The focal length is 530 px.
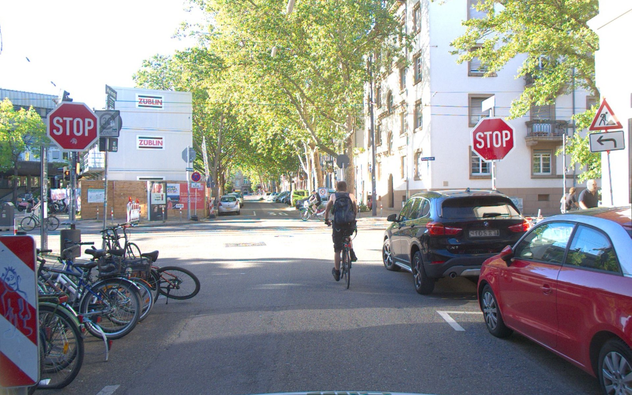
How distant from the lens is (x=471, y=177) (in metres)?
34.2

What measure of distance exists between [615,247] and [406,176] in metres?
36.2

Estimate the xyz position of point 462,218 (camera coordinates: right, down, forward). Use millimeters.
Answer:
(2170, 349, 8172)

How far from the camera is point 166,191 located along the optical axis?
111 ft

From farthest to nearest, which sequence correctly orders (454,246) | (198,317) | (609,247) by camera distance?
1. (454,246)
2. (198,317)
3. (609,247)

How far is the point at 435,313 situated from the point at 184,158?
34604 millimetres

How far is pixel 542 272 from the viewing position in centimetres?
488

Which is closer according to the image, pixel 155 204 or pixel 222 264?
pixel 222 264

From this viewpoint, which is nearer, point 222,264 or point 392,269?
point 392,269

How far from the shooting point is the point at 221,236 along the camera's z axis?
2093 centimetres

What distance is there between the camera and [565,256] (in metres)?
4.63

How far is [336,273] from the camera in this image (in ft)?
31.2

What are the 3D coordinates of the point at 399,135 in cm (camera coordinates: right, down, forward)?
(601, -427, 4081)

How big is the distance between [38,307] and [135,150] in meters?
36.2

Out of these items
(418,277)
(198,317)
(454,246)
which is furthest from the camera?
(418,277)

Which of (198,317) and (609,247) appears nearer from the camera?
(609,247)

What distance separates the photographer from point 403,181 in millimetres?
40130

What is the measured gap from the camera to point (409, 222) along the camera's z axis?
9.75 m

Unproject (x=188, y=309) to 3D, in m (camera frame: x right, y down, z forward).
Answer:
(-1.91, 1.58, 7.65)

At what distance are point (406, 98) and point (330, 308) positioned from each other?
3303 centimetres

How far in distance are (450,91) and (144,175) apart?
72.0 ft

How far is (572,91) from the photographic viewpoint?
18394 millimetres

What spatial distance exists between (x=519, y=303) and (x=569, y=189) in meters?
16.7
